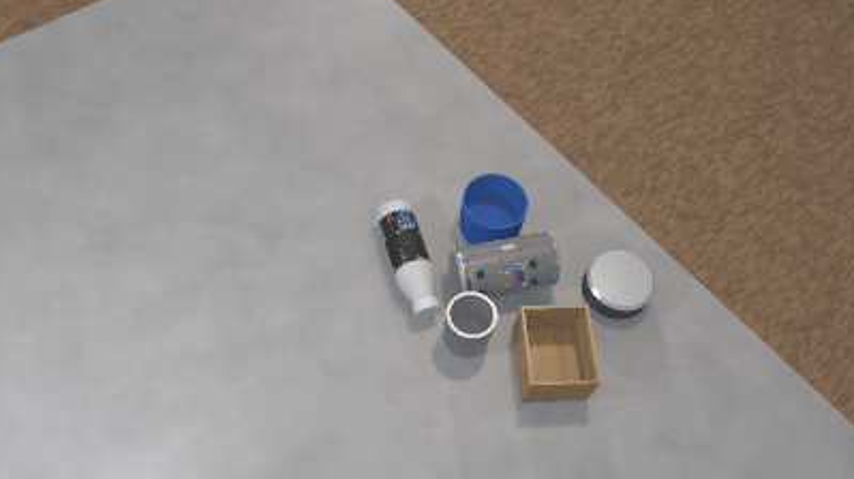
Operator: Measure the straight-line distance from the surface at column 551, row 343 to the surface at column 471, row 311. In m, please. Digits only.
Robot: 0.102
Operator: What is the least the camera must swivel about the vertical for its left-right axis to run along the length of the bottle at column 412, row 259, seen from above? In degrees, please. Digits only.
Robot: 73
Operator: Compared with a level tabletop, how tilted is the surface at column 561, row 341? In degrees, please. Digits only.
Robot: 0
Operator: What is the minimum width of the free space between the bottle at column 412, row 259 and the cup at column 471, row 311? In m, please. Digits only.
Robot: 0.011
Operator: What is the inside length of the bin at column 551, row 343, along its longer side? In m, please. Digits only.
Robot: 0.087
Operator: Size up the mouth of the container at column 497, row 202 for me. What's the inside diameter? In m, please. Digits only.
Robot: 0.075
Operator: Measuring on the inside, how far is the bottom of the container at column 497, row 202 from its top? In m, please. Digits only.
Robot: 0.050
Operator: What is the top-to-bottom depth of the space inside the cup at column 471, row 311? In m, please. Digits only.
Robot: 0.057
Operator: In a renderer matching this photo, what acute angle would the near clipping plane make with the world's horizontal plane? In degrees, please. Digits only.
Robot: 31
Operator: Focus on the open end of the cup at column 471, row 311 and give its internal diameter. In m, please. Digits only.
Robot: 0.048
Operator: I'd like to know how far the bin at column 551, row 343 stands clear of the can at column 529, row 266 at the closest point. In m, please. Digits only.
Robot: 0.032
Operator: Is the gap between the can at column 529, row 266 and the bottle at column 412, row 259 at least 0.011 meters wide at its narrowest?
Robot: Yep
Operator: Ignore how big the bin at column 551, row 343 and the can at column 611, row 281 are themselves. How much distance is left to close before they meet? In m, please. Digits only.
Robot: 0.031
